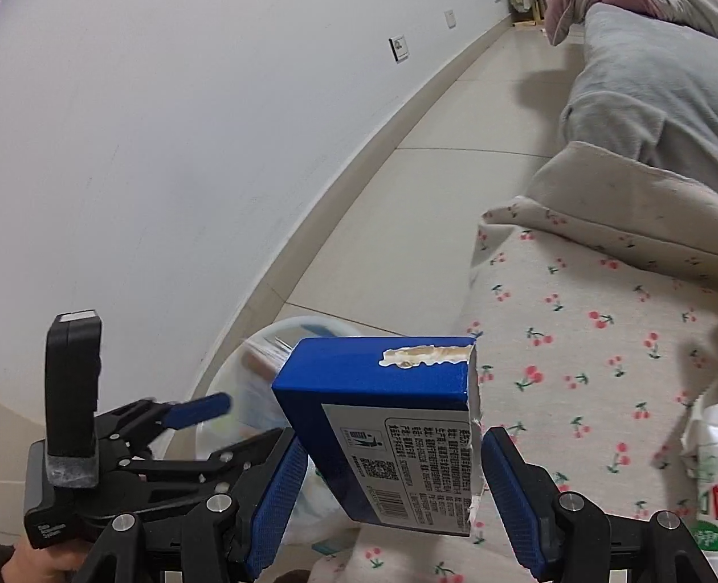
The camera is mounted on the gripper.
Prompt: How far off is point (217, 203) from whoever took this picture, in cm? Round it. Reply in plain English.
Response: Point (217, 203) sits 62 centimetres from the camera.

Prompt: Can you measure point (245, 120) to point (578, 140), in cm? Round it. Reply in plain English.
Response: A straight line from point (245, 120) to point (578, 140) would be 62 centimetres long.

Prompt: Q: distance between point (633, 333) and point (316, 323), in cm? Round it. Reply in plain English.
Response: A straight line from point (633, 333) to point (316, 323) would be 24 centimetres long.

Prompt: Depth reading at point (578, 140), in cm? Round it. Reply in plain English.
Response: Point (578, 140) sits 19 centimetres from the camera.

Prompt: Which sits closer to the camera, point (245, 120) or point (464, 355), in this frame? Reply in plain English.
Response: Between point (245, 120) and point (464, 355), the one more in the foreground is point (464, 355).

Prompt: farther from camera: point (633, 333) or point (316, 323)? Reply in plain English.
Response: Between point (633, 333) and point (316, 323), the greater distance from the camera belongs to point (316, 323).

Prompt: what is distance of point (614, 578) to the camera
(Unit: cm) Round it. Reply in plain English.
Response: The distance from the camera to point (614, 578) is 10 centimetres.

